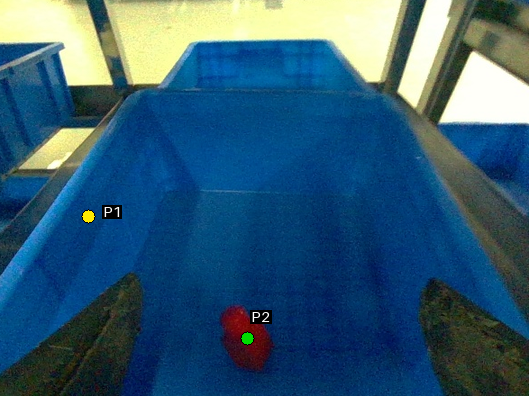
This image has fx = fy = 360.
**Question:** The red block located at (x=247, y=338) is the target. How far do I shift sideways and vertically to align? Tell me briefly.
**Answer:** That's 8 millimetres to the left and 187 millimetres down.

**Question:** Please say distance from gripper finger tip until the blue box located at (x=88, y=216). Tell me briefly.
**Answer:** Distance is 263 millimetres.

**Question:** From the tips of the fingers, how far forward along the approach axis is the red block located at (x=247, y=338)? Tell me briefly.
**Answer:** Roughly 140 millimetres ahead of the tips.

